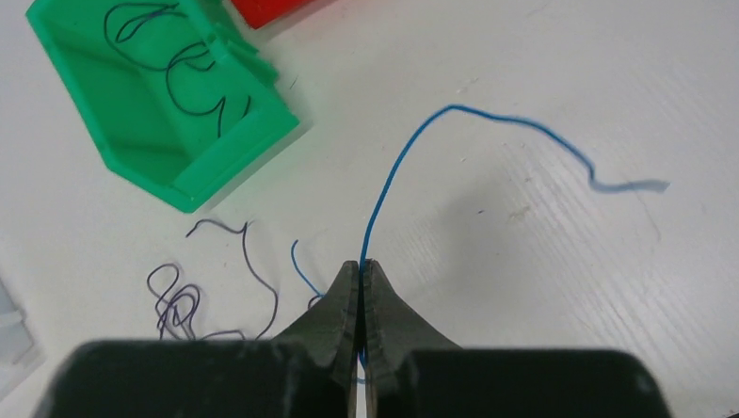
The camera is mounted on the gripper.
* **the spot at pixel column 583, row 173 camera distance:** 26.2 centimetres
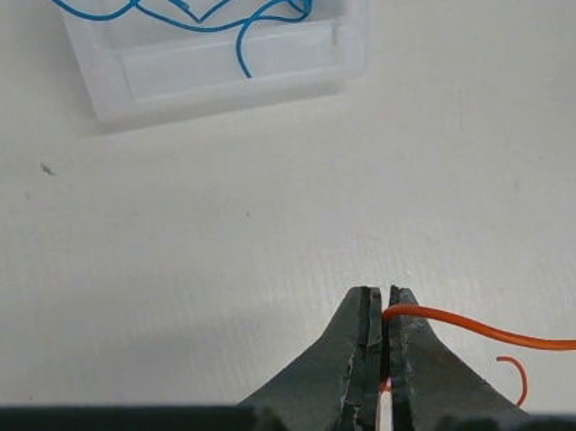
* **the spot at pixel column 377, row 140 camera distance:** 30.9 centimetres
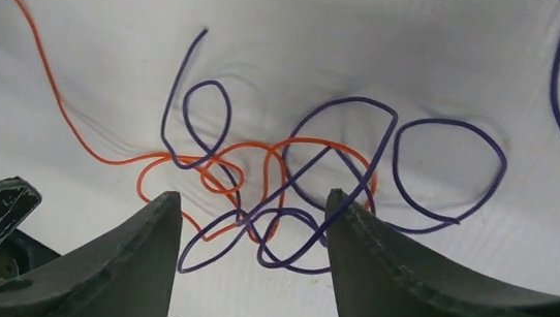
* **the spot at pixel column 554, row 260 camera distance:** 16.3 centimetres
